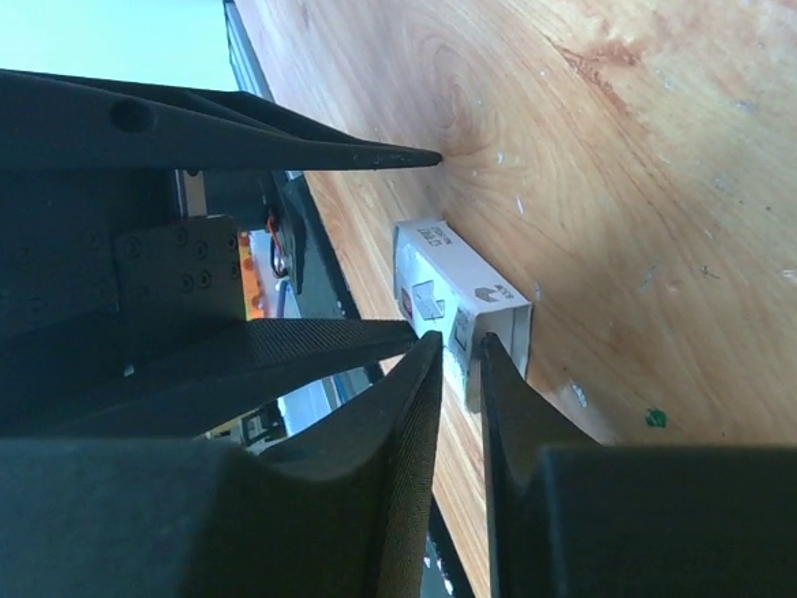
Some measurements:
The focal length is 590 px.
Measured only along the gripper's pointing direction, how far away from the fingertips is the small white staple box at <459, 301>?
approx. 0.9 cm
